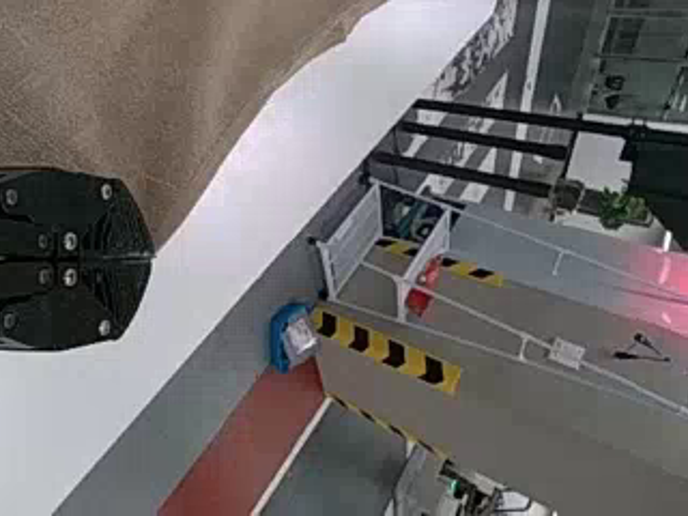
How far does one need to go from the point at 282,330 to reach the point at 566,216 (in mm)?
10170

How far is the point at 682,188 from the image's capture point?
190.6 centimetres

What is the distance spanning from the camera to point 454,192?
4225 millimetres

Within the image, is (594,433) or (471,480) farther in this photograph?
(471,480)

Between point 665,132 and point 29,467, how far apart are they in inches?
89.76

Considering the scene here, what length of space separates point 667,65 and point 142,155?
1090.1cm

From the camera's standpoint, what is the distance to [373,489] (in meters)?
4.969

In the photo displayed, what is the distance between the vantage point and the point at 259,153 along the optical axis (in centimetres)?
45.9

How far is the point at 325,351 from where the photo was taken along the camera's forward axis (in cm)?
252.2

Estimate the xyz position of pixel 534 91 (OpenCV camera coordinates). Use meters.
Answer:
(2.303, -2.032, 5.841)

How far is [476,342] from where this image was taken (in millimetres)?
2231

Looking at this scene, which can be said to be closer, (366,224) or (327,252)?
(327,252)

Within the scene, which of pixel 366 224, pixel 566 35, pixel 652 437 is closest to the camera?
pixel 652 437

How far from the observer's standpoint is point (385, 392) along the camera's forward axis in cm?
247.4

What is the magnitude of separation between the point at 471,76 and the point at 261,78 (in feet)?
11.748

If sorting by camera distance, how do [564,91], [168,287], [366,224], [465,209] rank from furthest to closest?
[564,91] → [465,209] → [366,224] → [168,287]

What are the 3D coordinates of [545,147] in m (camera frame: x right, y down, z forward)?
(0.987, -0.548, 2.378)

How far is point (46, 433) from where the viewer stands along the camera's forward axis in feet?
1.100

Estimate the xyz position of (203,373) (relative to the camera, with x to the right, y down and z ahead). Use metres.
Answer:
(-0.554, 0.451, 1.793)

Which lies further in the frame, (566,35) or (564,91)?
(564,91)

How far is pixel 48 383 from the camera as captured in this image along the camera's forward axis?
1.068 feet

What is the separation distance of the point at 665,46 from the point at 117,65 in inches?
401.79

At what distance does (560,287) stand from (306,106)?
220.8 cm
